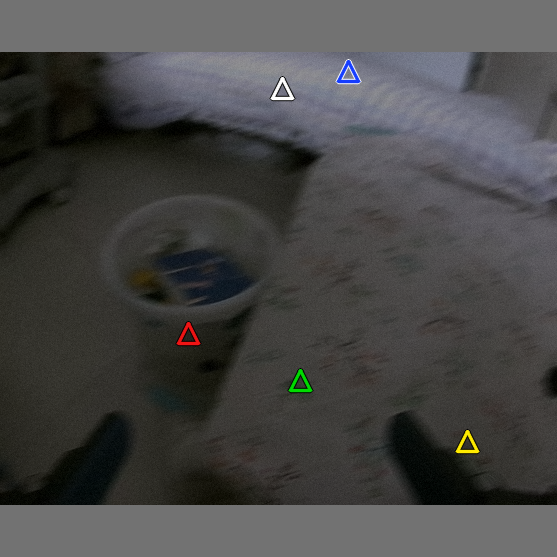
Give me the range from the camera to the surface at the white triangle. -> Its depth is about 66.0 cm.
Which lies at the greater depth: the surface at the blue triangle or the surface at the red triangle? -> The farther one is the surface at the blue triangle.
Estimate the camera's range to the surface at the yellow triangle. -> Close to 18.1 cm.
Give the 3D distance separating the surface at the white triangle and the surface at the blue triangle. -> 16.9 cm
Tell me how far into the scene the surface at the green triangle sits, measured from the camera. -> It's 20.8 cm away.
